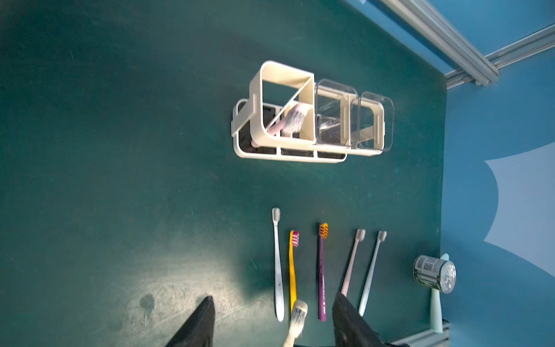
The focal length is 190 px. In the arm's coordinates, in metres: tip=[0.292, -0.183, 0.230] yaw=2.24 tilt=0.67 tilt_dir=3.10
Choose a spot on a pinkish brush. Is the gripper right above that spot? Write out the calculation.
Pinkish brush: pixel (288, 120)
Spot straight below the gripper: (206, 228)
Gap right in the picture: about 0.073 m
Gap up in the picture: about 0.127 m
Picture right, in the arm's axes = (cos(yaw), sin(yaw)) = (cos(2.24), sin(2.24)) = (-0.620, 0.784)
Picture up, in the arm's axes = (-sin(yaw), cos(yaw)) = (-0.784, -0.620)
Move = gap right * picture right + gap up * picture up = 0.073 * (-0.620, 0.784) + 0.127 * (-0.784, -0.620) = (-0.145, -0.022) m
Goal = tip + move = (0.292, -0.183) + (-0.145, -0.022) = (0.147, -0.205) m
Distance to move = sqrt((-0.145)^2 + (-0.022)^2) = 0.147 m
Lined up (within 0.02 m)? 0.147 >= 0.02, so no
